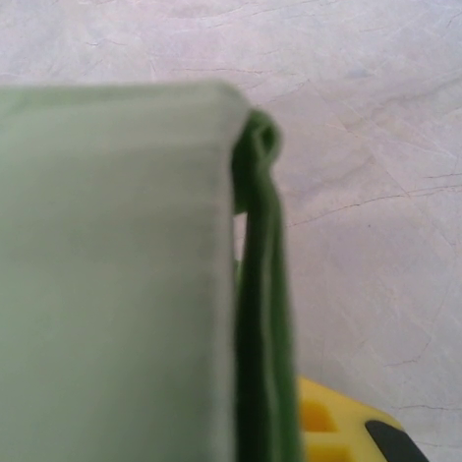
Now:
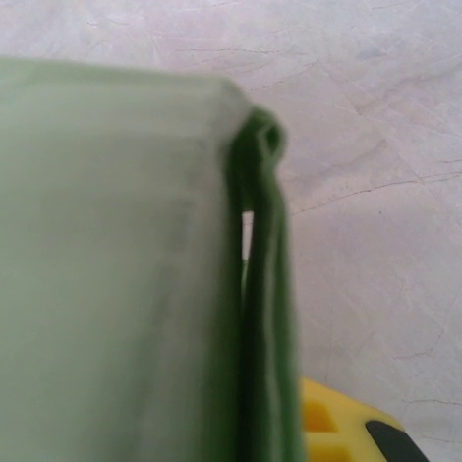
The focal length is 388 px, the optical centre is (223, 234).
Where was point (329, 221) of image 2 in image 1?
[321, 234]
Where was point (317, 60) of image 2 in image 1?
[308, 80]
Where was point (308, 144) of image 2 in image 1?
[299, 161]
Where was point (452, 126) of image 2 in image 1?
[436, 143]
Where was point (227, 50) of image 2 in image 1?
[222, 70]
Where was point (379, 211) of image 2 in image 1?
[368, 225]
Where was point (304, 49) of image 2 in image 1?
[295, 69]
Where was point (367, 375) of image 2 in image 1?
[358, 382]
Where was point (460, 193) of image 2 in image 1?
[444, 206]
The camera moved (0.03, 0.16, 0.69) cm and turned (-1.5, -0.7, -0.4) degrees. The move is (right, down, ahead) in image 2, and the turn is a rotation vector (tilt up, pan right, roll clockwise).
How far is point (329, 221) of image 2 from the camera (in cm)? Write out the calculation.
Match in image 1: (321, 234)
Lens distortion: small
Without the rotation = (321, 234) rotated by (1.5, 0.7, 0.4) degrees = (326, 225)
Shift in y = 225 - 221 = 4 px, too small to triangulate
Estimated depth ≈ 17.2 cm
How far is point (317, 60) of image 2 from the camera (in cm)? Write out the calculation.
Match in image 1: (308, 80)
Lens distortion: small
Without the rotation = (308, 80) rotated by (1.5, 0.7, 0.4) degrees = (315, 68)
Shift in y = 68 - 60 = 8 px, too small to triangulate
Estimated depth ≈ 20.3 cm
